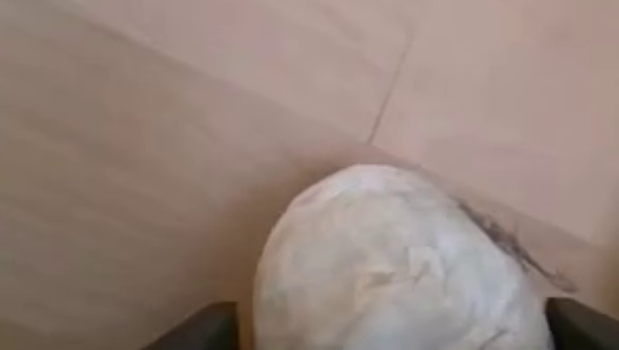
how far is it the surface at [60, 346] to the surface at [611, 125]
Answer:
4.4 inches.
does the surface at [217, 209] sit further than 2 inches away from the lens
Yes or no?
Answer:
Yes.
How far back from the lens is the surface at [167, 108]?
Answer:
4.3 inches.
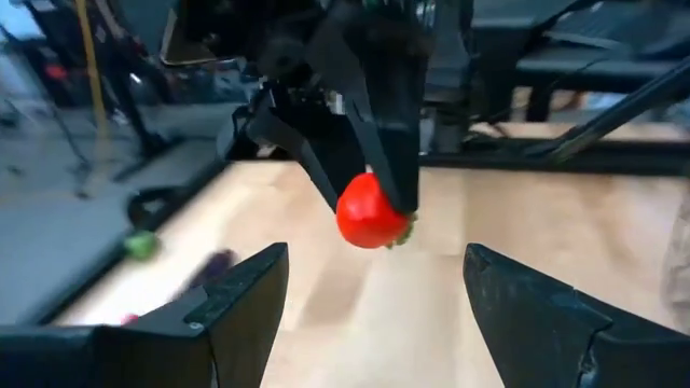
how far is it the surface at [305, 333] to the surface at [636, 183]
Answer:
17.7 inches.
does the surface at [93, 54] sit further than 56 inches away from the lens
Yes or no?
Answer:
Yes.
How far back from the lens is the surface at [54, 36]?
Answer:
75.9 inches.
